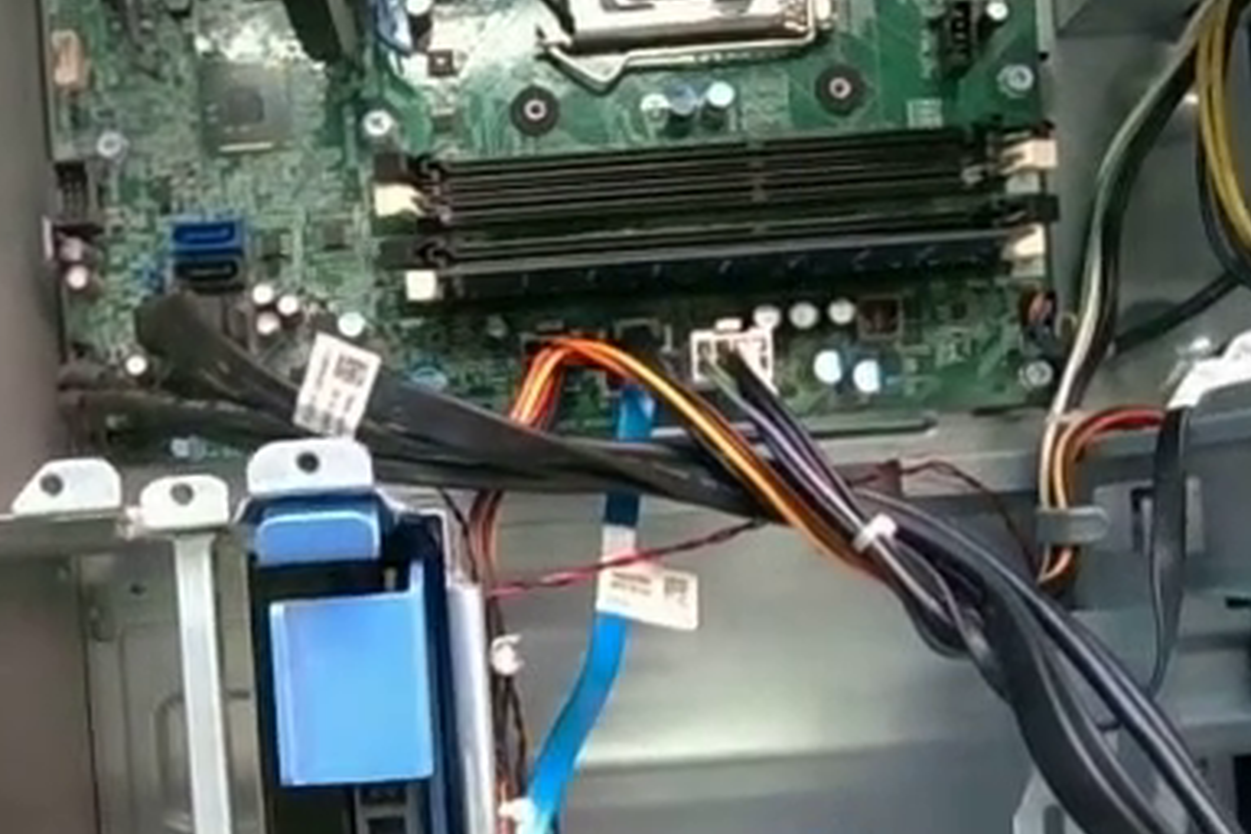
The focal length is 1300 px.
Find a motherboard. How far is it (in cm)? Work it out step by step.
Pixel: (438, 83)
Edge pixels: (50, 109), (1040, 109)
Size in pixels = 1040 - 50 = 990 px
Real size ≈ 24.3 cm
Depth = focal length · real size / size in pixels = 1300 · 24.3 / 990 = 31.9 cm
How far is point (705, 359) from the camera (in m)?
0.293
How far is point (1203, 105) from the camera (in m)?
0.292
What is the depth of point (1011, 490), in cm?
32.2
